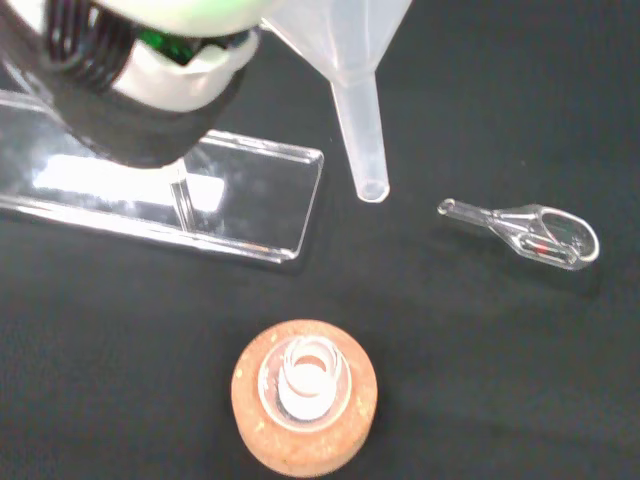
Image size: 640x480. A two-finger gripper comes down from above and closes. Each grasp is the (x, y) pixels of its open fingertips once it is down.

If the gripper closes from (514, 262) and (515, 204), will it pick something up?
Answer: Yes

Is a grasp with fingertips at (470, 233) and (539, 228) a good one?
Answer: No

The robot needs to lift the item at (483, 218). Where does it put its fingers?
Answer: [[517, 274], [531, 197]]

